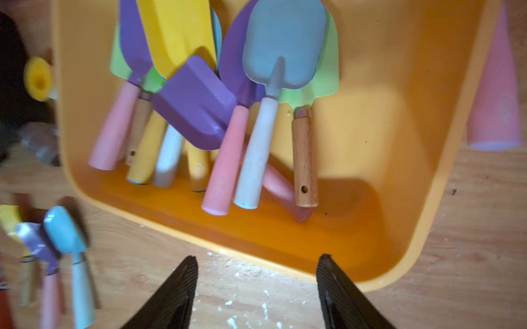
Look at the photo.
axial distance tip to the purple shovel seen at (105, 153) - 13 centimetres
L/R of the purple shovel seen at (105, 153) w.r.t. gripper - Left
